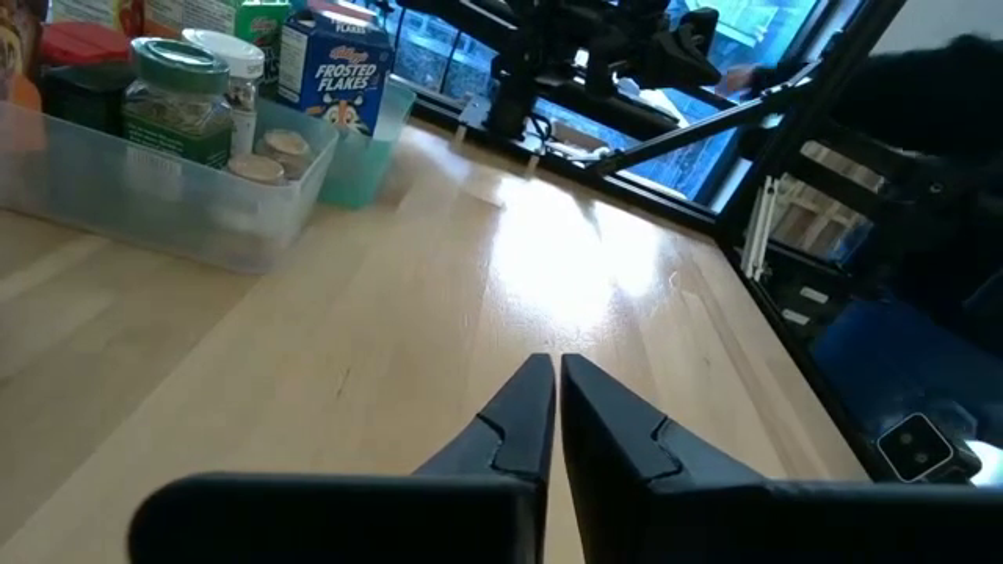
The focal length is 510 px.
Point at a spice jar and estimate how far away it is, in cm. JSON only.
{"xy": [176, 108], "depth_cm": 26.2}
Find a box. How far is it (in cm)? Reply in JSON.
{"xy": [336, 65], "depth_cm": 38.4}
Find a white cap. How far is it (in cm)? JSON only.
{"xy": [242, 55], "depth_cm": 30.0}
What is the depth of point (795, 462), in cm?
36.9
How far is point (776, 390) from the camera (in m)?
0.447
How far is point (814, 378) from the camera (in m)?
0.494
